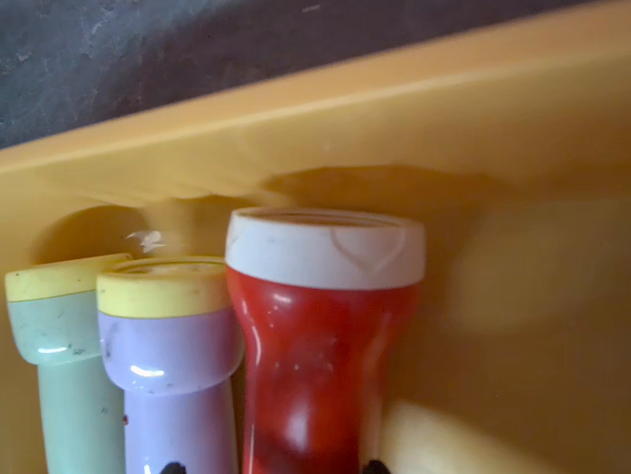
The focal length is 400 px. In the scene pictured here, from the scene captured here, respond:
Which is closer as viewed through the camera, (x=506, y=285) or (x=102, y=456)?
(x=506, y=285)

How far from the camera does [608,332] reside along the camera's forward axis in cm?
9.8

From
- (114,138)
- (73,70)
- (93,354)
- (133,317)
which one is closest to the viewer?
(114,138)

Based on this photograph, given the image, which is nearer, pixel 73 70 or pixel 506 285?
pixel 506 285

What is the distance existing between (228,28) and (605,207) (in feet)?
0.413

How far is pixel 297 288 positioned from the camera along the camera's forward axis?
8.4 centimetres

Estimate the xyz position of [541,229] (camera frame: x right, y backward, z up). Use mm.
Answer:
(53, -102, 1)

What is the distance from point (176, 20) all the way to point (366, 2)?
7.8cm

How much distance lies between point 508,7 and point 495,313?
0.072 metres

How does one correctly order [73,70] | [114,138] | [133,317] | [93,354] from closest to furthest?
[114,138], [133,317], [93,354], [73,70]

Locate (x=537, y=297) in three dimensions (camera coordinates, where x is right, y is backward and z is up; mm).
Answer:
(53, -103, -14)

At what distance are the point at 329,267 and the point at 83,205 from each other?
0.099m

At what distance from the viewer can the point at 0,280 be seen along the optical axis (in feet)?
0.462

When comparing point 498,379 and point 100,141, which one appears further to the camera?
point 498,379

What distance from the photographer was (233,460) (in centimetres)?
11.9

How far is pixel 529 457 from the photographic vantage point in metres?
0.104

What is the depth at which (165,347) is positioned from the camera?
10.3 cm

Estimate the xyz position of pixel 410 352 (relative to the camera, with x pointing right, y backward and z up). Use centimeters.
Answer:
(2.6, -11.5, -3.1)

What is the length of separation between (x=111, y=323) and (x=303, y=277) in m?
0.062

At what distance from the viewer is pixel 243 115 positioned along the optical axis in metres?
0.065

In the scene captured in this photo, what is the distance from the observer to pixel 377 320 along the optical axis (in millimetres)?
88

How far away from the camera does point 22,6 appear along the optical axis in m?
0.202

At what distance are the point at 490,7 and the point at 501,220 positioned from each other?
0.052 meters
